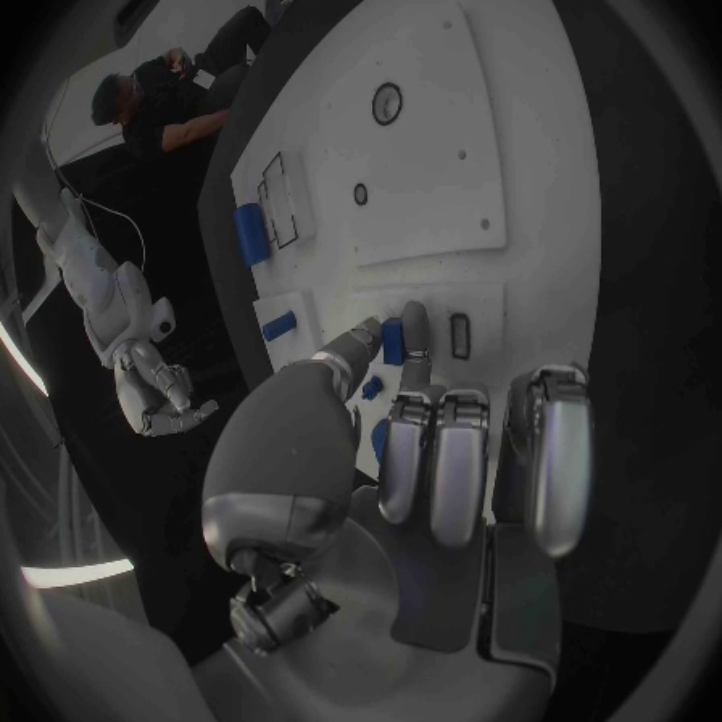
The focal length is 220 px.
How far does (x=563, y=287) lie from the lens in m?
0.079

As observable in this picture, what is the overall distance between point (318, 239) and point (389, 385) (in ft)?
0.419

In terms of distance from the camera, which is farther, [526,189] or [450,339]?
[450,339]

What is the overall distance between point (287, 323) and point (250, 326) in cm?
24.3

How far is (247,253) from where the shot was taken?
23.9 centimetres

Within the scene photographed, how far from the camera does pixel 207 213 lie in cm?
42.9

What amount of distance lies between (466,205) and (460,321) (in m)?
0.053

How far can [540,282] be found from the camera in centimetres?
8.7

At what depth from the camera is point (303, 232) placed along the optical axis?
0.594ft

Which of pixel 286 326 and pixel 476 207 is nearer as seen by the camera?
pixel 476 207

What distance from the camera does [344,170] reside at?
5.31 inches

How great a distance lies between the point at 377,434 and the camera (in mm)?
216

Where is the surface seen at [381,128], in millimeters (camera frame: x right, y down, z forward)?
(11, -114, 105)

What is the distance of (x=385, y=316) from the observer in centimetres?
16.0

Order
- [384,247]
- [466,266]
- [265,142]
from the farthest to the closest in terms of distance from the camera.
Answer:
[265,142]
[384,247]
[466,266]

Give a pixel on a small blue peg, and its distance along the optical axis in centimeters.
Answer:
[394,340], 14.0 centimeters

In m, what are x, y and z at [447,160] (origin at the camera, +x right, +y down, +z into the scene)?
(0.043, -0.083, 0.090)

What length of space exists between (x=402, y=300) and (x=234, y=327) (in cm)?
53.8
